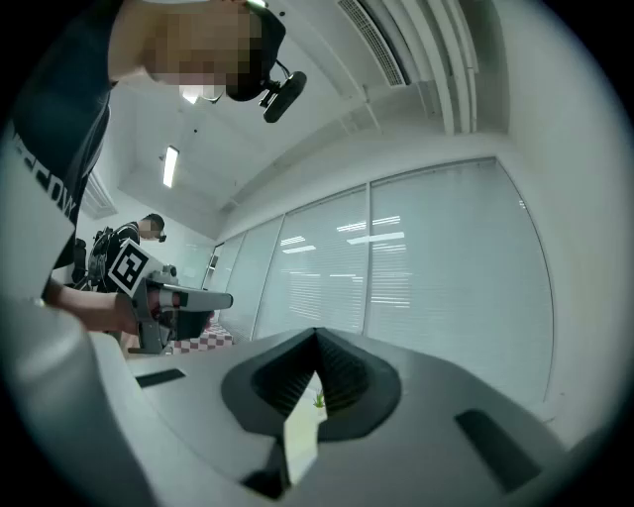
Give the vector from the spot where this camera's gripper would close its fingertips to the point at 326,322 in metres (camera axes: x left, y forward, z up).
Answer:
(-0.065, 0.844, -0.427)

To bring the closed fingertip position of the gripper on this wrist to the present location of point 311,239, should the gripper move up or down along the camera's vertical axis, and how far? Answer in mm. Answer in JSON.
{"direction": "up", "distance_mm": 164}

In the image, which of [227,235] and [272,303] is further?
[227,235]

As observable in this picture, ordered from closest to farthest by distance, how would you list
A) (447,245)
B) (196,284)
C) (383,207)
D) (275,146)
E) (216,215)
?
1. (447,245)
2. (383,207)
3. (275,146)
4. (196,284)
5. (216,215)

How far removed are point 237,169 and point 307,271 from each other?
239.8 centimetres

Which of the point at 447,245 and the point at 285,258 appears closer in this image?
the point at 447,245

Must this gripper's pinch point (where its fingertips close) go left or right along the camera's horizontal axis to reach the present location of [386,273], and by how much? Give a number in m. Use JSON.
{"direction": "right", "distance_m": 0.435}

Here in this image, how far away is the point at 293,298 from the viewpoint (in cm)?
120.0

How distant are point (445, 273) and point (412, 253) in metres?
0.226

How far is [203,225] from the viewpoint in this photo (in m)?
3.068

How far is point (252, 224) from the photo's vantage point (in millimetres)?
2279

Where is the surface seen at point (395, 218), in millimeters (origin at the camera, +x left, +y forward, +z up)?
(-553, 983, 233)

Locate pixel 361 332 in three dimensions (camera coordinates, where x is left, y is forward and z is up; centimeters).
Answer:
(-25.3, 79.7, -47.5)

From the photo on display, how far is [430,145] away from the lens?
38.77 inches

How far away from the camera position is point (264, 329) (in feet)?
4.082

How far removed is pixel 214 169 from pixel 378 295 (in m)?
3.286

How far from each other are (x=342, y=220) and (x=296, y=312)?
84.5cm

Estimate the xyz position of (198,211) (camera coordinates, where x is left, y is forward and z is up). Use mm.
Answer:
(2871, 2991, 958)

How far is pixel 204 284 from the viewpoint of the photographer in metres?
2.877

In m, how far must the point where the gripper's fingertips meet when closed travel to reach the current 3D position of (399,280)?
0.869

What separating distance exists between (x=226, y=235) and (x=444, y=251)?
11.561 feet

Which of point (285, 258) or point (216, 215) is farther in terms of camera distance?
point (216, 215)

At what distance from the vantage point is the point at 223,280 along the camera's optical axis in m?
2.190

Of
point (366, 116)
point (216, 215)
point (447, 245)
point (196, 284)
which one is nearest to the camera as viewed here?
point (447, 245)

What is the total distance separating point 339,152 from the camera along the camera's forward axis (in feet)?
5.634

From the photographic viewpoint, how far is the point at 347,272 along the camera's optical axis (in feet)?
3.371

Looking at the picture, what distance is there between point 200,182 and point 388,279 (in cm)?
379.8
